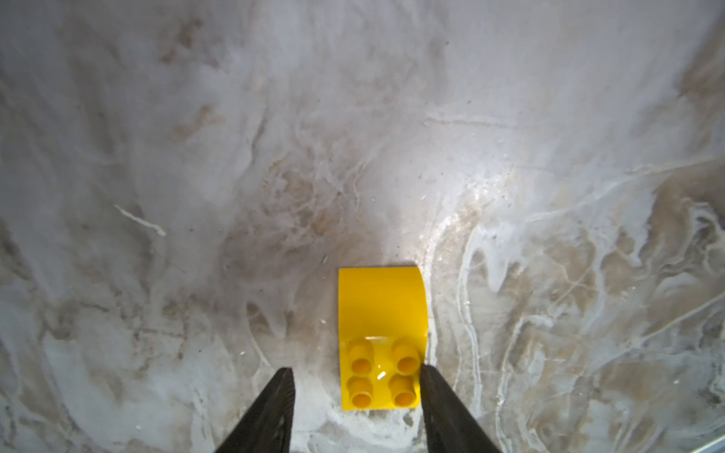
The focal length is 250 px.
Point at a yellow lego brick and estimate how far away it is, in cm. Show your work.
Position in the image: (381, 295)
Opposite edges: (339, 339), (427, 337)
Span in the image = sqrt((427 - 339)^2 + (339 - 337)^2) = 88 px
True span: about 3.2 cm
Distance from the camera = focal length * true span / span in the image = 250 * 3.2 / 88 = 9.1 cm
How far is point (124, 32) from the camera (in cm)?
7.2
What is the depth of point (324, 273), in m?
0.103
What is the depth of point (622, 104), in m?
0.084
